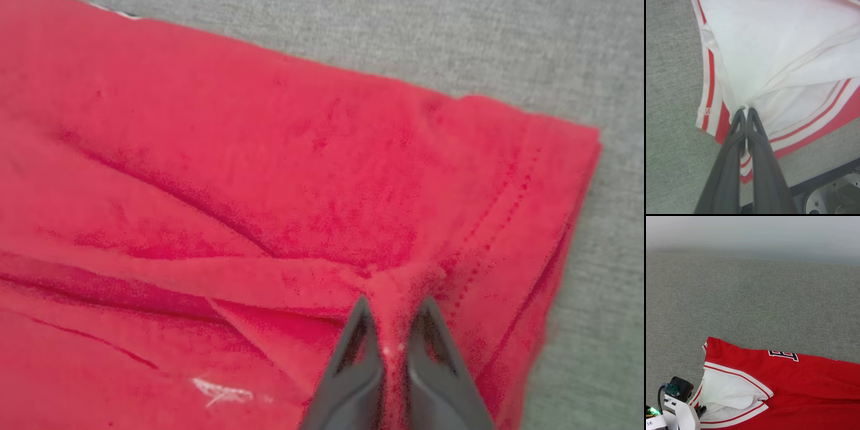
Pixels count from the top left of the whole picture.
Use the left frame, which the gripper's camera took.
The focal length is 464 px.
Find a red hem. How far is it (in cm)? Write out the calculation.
Position in the image: (529, 177)
Edge pixels: (469, 332), (575, 125)
Size in pixels = √((575 − 469)² + (332 − 125)²) = 233 px
Actual size ≈ 5.7 cm
Depth = focal length × actual size / size in pixels = 464 × 5.7 / 233 = 11.4 cm
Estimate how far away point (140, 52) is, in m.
0.145
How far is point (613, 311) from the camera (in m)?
0.117
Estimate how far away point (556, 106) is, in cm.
12.6
